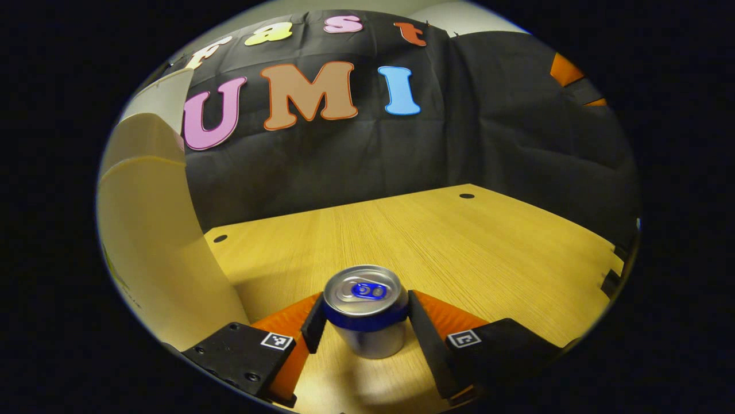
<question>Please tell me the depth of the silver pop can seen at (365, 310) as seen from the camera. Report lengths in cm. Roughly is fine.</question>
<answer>About 10 centimeters</answer>
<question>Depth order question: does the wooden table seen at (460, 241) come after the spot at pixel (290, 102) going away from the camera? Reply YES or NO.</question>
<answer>NO</answer>
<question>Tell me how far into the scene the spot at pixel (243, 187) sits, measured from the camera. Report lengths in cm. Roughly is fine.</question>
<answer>About 52 centimeters</answer>
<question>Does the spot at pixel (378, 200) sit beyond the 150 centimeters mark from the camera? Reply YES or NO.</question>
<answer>NO</answer>
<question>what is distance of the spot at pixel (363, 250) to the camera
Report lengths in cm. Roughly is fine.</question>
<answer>About 33 centimeters</answer>
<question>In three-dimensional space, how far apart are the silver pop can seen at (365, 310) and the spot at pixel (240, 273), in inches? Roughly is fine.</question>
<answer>About 12 inches</answer>
